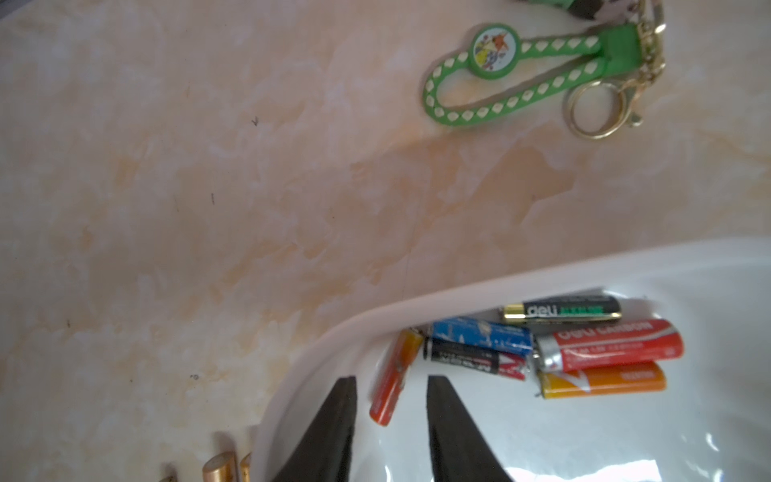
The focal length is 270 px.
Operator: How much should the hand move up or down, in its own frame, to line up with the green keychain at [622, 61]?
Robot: 99 mm up
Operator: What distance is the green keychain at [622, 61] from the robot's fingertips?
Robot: roughly 155 mm
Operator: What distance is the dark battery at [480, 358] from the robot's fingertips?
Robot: roughly 44 mm
